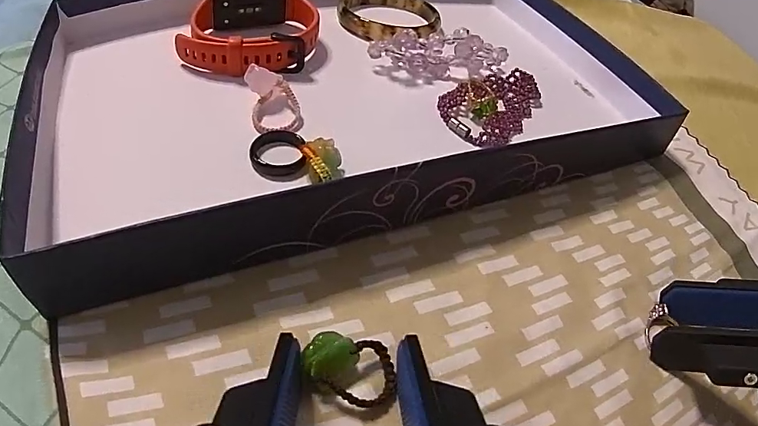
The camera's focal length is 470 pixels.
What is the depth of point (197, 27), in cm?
21.8
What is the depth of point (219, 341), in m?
0.131
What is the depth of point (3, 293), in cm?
12.7
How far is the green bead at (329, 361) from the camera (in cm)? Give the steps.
True span ≈ 1.3 cm
Opposite edges: (329, 331), (329, 380)
Span in the image = 380 − 331 = 49 px
Depth = focal length × true span / span in the image = 470 × 1.3 / 49 = 12.5 cm
